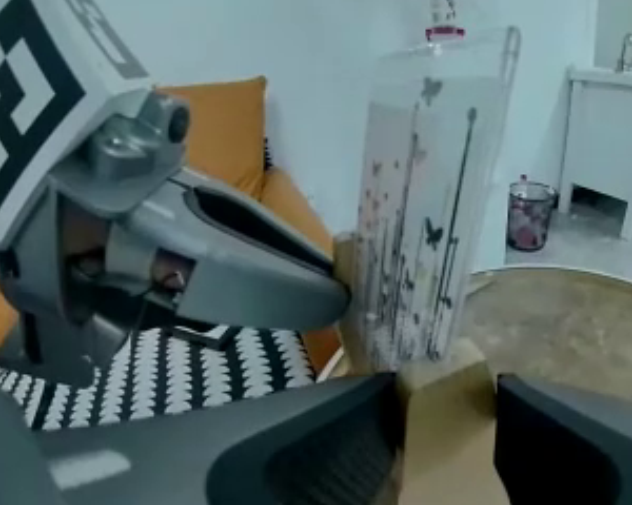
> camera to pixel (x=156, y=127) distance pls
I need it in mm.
141 mm
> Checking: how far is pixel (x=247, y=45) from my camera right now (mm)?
814 mm
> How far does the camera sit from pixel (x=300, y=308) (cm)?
13.8 cm
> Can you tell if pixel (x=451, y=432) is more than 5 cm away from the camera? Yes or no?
Yes
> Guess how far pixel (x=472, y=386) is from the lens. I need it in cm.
8.8 cm
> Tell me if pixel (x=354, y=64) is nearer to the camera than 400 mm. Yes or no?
No
